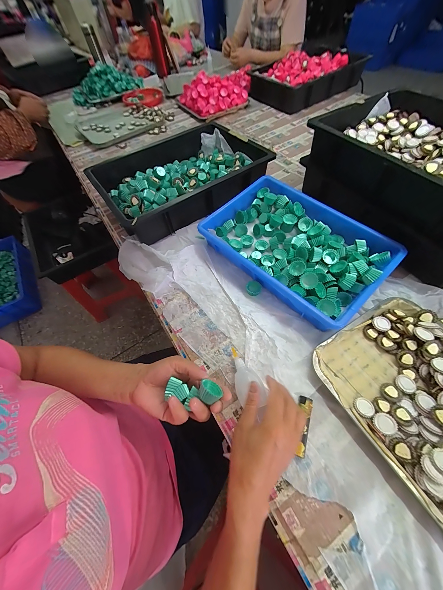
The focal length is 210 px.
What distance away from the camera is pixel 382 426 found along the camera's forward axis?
0.301m

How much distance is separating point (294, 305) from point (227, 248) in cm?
18.6

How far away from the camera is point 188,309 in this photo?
441mm

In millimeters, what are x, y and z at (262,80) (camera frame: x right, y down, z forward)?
(179, -923, 891)

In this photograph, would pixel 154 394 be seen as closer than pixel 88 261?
Yes

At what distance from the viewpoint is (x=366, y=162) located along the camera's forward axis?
406mm

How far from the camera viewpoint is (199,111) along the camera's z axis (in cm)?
91.5

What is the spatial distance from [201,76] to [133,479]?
1.312 m

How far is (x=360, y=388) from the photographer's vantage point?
0.338 metres

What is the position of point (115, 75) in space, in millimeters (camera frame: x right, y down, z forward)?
(-614, -1275, 1202)

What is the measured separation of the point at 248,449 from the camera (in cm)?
24.6

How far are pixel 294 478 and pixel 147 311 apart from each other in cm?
113.4

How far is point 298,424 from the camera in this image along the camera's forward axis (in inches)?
10.87

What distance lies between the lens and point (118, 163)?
0.636 m

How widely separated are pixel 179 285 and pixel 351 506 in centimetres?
44.3

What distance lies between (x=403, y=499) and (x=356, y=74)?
54.24 inches

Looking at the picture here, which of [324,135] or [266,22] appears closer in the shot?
[324,135]

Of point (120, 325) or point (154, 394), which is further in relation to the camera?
point (120, 325)

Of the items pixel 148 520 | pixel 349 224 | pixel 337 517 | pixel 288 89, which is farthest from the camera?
pixel 288 89

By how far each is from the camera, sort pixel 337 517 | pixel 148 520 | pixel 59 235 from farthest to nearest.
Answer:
1. pixel 59 235
2. pixel 148 520
3. pixel 337 517

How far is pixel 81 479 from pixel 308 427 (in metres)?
0.293

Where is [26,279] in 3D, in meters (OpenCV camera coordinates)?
(-1.348, -0.109, 1.428)

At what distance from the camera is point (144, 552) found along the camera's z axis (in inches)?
11.40
